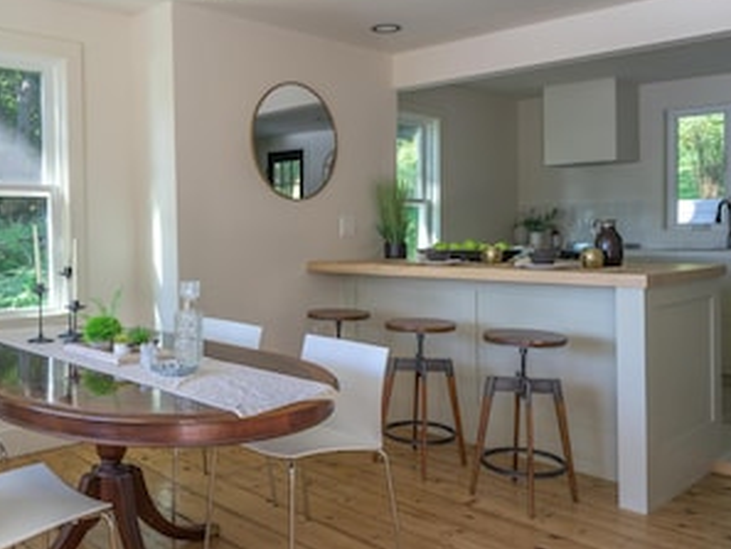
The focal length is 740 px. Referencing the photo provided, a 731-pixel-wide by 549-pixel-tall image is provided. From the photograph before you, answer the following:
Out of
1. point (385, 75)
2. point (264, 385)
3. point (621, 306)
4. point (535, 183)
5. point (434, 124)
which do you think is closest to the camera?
point (264, 385)

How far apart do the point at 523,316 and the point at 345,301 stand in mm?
1234

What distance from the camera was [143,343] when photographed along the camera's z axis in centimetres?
239

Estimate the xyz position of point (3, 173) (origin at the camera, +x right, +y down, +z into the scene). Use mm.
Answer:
(-1871, -522, 3564)

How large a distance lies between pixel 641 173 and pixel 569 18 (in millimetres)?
2678

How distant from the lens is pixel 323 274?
180 inches

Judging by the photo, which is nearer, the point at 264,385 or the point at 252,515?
the point at 264,385

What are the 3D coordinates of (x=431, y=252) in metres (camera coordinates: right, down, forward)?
(0.35, -0.13, 4.27)

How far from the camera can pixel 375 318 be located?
4.45 m

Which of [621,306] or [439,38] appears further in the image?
[439,38]

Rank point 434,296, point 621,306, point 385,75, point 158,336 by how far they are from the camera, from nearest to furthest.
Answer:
point 158,336 → point 621,306 → point 434,296 → point 385,75

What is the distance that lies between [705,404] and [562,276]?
1.04 meters

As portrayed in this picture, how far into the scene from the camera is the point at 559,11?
414 cm

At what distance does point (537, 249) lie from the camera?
147 inches

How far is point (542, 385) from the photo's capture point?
331 cm

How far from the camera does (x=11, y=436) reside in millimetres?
3546

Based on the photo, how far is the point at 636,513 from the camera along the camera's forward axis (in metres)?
3.23

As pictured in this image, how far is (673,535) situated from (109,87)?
134 inches

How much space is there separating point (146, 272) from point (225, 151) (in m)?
0.81

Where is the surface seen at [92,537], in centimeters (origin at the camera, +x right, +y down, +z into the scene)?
(-104, 100, 269)

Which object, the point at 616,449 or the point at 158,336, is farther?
the point at 616,449

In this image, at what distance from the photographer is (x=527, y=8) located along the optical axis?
13.4 feet

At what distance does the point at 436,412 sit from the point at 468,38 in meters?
2.28
